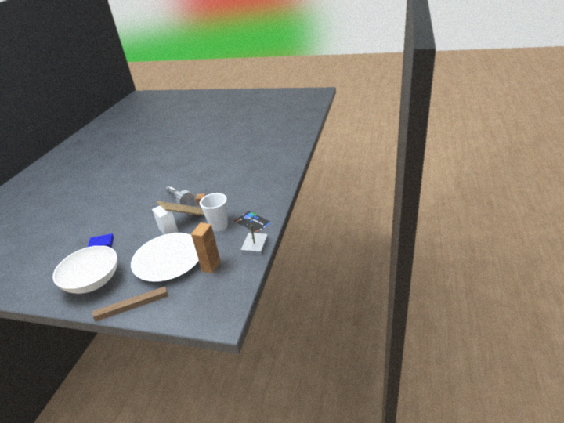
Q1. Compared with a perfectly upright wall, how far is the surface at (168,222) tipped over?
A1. 0°.

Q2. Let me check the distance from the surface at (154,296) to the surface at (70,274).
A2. 23.1 cm.

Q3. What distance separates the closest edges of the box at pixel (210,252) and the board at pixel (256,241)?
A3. 5.1 cm.

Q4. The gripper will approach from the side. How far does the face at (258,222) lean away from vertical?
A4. 90°.

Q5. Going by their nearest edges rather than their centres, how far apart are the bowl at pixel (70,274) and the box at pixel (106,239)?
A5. 5.4 cm.

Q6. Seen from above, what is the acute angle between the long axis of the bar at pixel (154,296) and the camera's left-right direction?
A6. 22°.

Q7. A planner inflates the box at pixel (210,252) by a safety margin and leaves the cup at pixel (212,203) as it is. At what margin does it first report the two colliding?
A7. 9.6 cm.

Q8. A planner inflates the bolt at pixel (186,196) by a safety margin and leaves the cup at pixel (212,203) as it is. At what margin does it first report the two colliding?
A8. 10.6 cm.

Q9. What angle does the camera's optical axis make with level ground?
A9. 36°.

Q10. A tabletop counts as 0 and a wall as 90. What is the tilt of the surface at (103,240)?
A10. 1°.

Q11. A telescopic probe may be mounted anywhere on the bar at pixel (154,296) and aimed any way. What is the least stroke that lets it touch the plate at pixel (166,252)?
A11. 1.5 cm.

